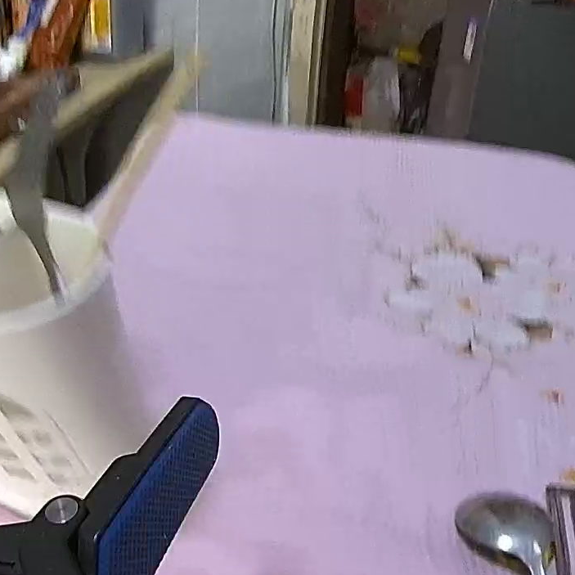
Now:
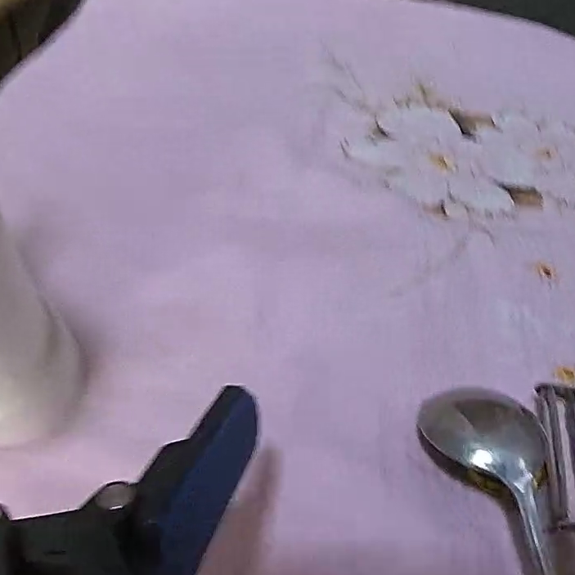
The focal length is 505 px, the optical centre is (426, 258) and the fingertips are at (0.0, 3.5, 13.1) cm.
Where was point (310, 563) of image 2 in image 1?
out of view
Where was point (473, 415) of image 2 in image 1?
[498, 511]
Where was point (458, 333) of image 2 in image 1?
[485, 450]
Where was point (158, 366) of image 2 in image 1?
[252, 482]
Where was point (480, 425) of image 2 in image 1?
[503, 518]
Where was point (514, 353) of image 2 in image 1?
[530, 464]
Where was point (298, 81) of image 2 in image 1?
[340, 235]
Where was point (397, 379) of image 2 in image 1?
[439, 487]
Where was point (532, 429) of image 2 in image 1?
[543, 520]
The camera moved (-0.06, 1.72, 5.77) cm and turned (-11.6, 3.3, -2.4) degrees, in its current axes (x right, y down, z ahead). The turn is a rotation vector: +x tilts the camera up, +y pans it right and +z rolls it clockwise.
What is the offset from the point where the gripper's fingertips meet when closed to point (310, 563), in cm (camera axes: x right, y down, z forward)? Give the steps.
Match in image 1: out of view, so can't triangulate
Estimated depth ≈ 12.3 cm
Right of the camera ≈ -3.3 cm
Down from the camera ≈ 8.7 cm
From the fingertips = (right, down, depth) - fingertips = (-3.3, 8.7, 12.3) - (0.0, 3.5, 13.1) = (-3.3, 5.2, -0.8) cm
Between the fingers? no
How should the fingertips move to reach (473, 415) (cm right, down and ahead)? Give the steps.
Match in image 1: (498, 511)
Lens distortion: too large to triangulate
Estimated depth ≈ 16.3 cm
Right of the camera ≈ 1.6 cm
Down from the camera ≈ 5.3 cm
From the fingertips = (right, down, depth) - fingertips = (1.6, 5.3, 16.3) - (0.0, 3.5, 13.1) = (1.6, 1.8, 3.2) cm
Between the fingers? no
